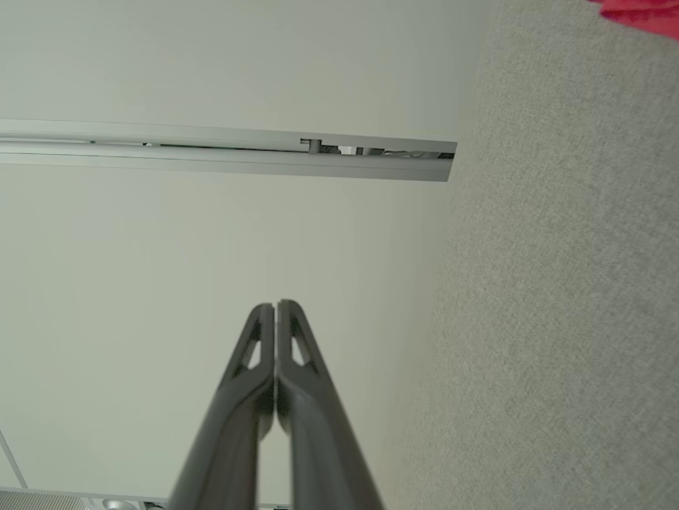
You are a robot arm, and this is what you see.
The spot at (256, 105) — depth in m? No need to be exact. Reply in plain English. Around 0.58 m.
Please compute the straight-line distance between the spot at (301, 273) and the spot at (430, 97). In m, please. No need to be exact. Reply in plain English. The distance is about 0.34 m.
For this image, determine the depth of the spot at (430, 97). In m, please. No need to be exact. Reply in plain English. Approximately 0.61 m.
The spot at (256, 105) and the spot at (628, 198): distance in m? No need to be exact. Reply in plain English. Just about 0.49 m.
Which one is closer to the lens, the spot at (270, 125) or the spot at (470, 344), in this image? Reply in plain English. I'd say the spot at (470, 344).
